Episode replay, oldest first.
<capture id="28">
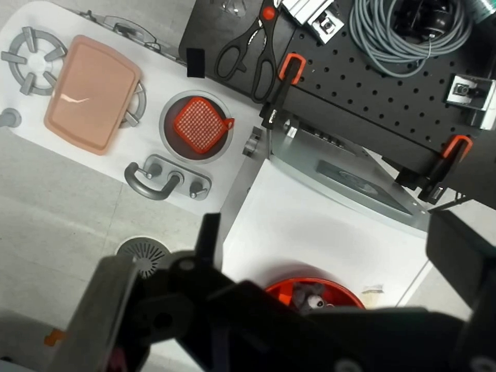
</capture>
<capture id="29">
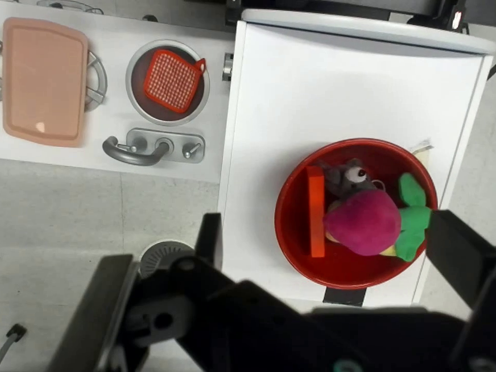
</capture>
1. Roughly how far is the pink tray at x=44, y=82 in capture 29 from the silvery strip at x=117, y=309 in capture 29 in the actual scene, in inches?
~30.2 inches
